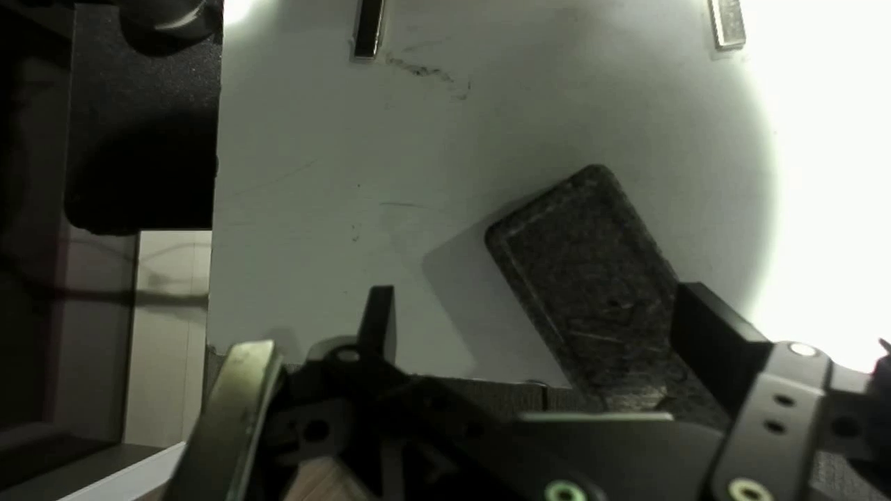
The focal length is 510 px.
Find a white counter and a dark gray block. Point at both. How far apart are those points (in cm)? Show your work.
White counter: pixel (300, 250), depth ≈ 22.3 cm
Dark gray block: pixel (585, 279), depth ≈ 17.6 cm
Difference across the image ≈ 11.2 cm
Depth difference = 22.3 − 17.6 = 4.7 cm
Distance = √(difference across the image² + depth difference²) = √(11.2² + 4.7²) = 12.1 cm
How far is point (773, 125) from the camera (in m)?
0.192
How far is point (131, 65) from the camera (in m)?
0.299
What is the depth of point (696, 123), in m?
0.197
